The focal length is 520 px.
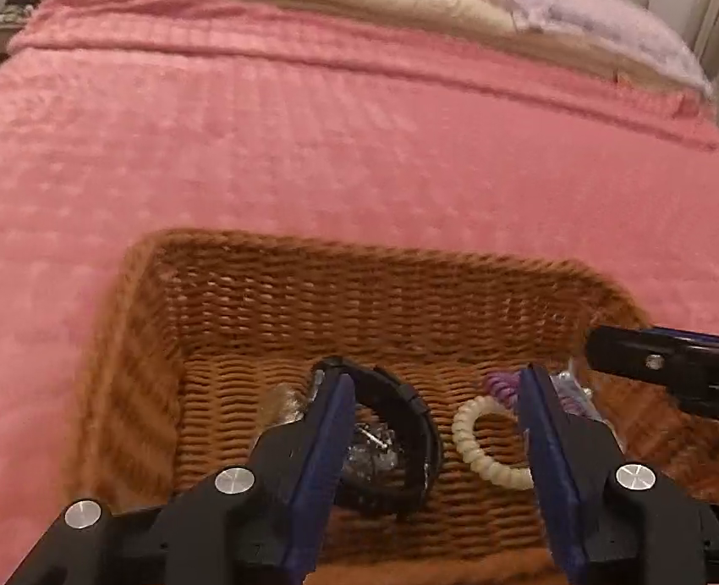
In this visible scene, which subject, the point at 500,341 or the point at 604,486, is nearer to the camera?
the point at 604,486

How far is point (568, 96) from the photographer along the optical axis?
0.955m

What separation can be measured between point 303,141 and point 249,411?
348mm

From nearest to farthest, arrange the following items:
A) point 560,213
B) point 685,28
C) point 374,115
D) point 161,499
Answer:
1. point 161,499
2. point 560,213
3. point 374,115
4. point 685,28

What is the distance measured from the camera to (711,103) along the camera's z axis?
121.1cm

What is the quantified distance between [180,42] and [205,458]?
719 millimetres

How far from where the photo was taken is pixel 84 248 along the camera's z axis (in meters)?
0.322

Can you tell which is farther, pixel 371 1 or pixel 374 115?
pixel 371 1

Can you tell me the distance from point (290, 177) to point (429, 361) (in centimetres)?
23.3

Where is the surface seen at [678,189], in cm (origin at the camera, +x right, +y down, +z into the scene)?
(48.9, -15.5, 68.3)

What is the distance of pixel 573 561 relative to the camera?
0.205 ft

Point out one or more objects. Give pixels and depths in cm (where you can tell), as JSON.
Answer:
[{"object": "cream spiral hair tie", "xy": [468, 440]}, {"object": "purple spiral hair tie", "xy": [502, 387]}, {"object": "black watch-like band", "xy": [408, 399]}, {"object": "brown wicker basket", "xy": [353, 254], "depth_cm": 27.1}]

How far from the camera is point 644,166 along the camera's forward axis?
73.4 cm

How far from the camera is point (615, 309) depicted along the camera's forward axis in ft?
0.953

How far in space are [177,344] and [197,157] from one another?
0.249 metres

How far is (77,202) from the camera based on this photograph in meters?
0.360

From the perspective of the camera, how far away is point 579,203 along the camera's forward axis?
539 mm

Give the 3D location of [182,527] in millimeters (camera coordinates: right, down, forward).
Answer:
(-27, 35, 68)
